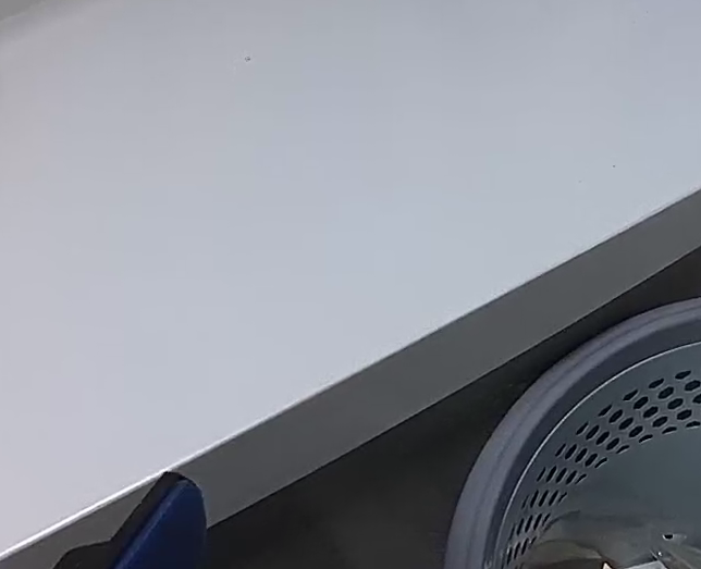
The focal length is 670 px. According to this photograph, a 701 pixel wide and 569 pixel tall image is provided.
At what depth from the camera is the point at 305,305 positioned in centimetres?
21.7

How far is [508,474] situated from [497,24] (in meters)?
0.246

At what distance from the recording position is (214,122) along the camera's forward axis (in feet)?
1.035

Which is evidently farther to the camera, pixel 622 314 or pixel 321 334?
pixel 622 314

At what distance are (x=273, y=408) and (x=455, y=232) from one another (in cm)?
8.9

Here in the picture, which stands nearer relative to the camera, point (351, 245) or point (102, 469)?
point (102, 469)

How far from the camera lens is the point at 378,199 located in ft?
0.817

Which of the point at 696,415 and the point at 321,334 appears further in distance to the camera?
the point at 696,415

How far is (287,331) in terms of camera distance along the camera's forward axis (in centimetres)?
21.0

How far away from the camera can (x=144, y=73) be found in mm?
381

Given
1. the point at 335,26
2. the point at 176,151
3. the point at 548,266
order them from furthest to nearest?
the point at 335,26
the point at 176,151
the point at 548,266

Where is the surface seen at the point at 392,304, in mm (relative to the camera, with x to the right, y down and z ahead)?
(13, 6, 210)

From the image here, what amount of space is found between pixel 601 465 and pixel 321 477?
0.155m

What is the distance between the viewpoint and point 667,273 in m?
0.270

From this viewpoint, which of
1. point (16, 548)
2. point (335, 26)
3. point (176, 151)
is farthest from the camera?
point (335, 26)

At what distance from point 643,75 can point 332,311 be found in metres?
0.199

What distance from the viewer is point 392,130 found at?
0.929ft

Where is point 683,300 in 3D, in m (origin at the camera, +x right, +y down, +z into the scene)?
(0.145, 0.007, 0.268)

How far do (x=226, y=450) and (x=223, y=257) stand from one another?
7.9 cm

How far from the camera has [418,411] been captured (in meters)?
0.221

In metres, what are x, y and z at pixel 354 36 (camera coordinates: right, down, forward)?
(-0.001, -0.141, 0.364)

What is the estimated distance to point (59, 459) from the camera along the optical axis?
18.9cm

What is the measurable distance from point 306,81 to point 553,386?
194 mm
